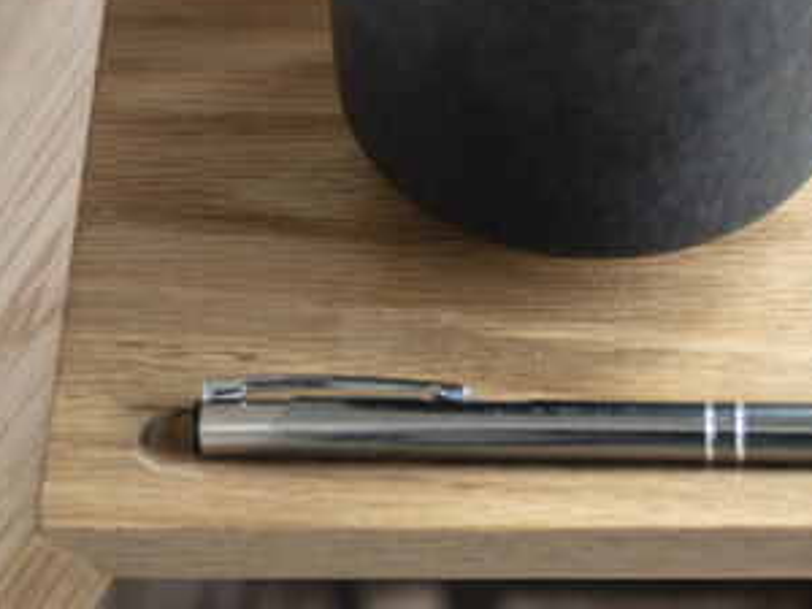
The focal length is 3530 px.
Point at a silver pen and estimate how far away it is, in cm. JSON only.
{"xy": [585, 426], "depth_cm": 56.6}
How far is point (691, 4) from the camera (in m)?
0.537
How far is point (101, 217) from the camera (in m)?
0.605
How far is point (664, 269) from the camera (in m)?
0.595
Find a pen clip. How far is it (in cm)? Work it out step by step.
Position in the image: (328, 388)
Edge pixels: (204, 388), (466, 391)
Size in pixels = sqrt((466 - 204)^2 + (391 - 388)^2) = 262 px
Real size ≈ 4.3 cm
Depth = focal length * real size / size in pixels = 3530 * 4.3 / 262 = 57.9 cm
